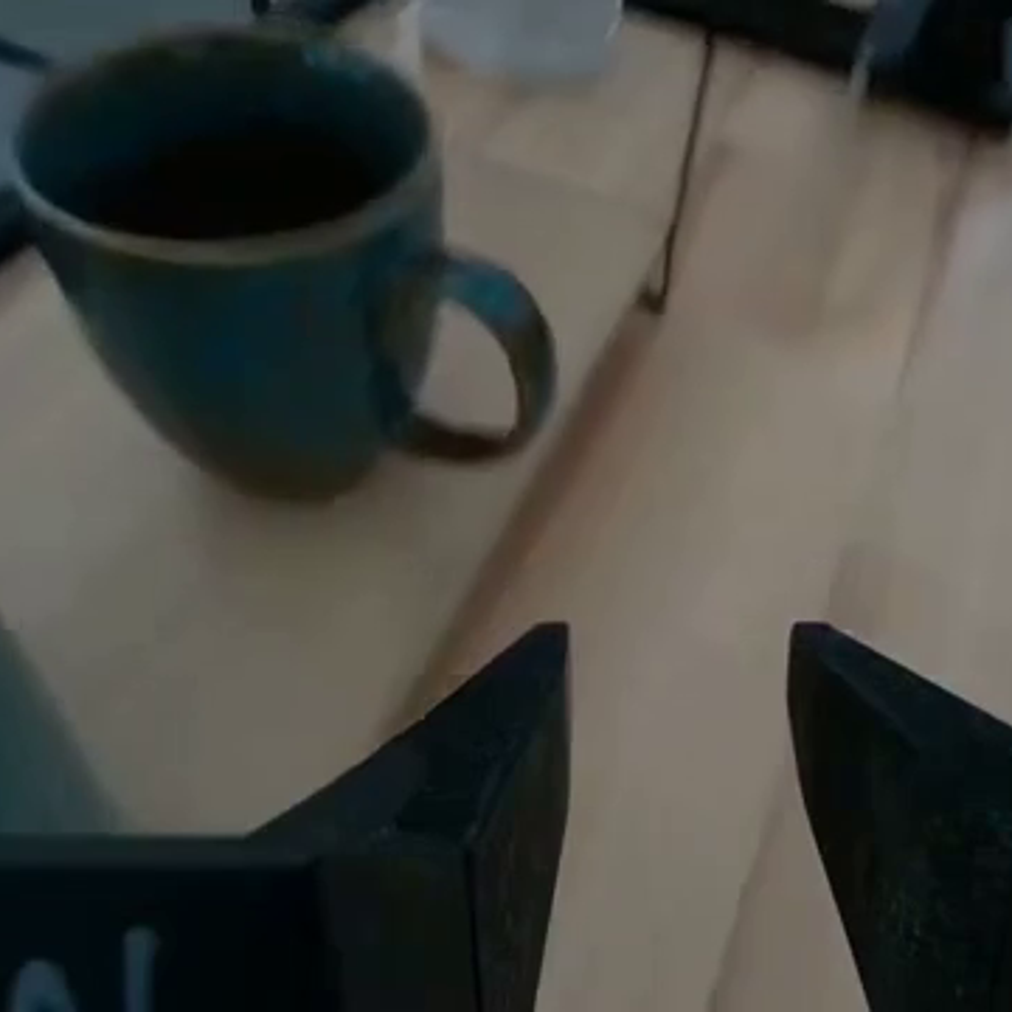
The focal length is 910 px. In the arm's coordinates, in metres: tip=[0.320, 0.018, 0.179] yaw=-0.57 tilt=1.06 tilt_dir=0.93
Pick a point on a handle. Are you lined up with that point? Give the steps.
Handle: pixel (482, 285)
Where the gripper would land if lowered straight down: below the picture
Error right in the picture ≈ -0.036 m
Error up in the picture ≈ 0.122 m
Picture right, in the arm's axes = (cos(yaw), sin(yaw)) = (cos(-0.57), sin(-0.57)) = (0.842, -0.540)
Picture up, in the arm's axes = (-sin(yaw), cos(yaw)) = (0.540, 0.842)
Move = error right · picture right + error up · picture up = -0.036 · (0.842, -0.540) + 0.122 · (0.540, 0.842) = (0.036, 0.122) m
Target = tip + move = (0.320, 0.018) + (0.036, 0.122) = (0.356, 0.140) m
Length of the move = √(0.036² + 0.122²) = 0.127 m
Lined up (within 0.02 m)? 0.127 ≥ 0.02, so no
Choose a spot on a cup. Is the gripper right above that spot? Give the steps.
Cup: pixel (226, 153)
Where the gripper would land if lowered straight down: below the picture
Error right in the picture ≈ -0.113 m
Error up in the picture ≈ 0.186 m
Picture right, in the arm's axes = (cos(yaw), sin(yaw)) = (cos(-0.57), sin(-0.57)) = (0.842, -0.540)
Picture up, in the arm's axes = (-sin(yaw), cos(yaw)) = (0.540, 0.842)
Move = error right · picture right + error up · picture up = -0.113 · (0.842, -0.540) + 0.186 · (0.540, 0.842) = (0.005, 0.218) m
Target = tip + move = (0.320, 0.018) + (0.005, 0.218) = (0.325, 0.236) m
Length of the move = √(0.005² + 0.218²) = 0.218 m
Lined up (within 0.02 m)? 0.218 ≥ 0.02, so no
